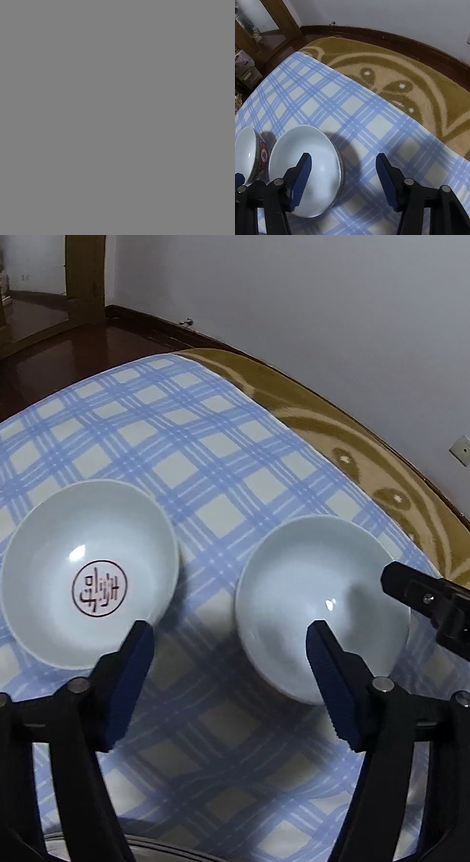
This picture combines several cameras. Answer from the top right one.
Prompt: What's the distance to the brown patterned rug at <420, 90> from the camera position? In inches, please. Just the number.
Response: 8

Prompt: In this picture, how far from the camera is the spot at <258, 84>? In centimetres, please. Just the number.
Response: 123

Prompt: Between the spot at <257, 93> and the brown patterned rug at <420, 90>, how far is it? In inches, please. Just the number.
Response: 16

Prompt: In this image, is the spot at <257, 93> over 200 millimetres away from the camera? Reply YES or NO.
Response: YES

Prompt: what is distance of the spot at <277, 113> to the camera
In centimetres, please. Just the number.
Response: 25

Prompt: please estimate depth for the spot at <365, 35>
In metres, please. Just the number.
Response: 1.10

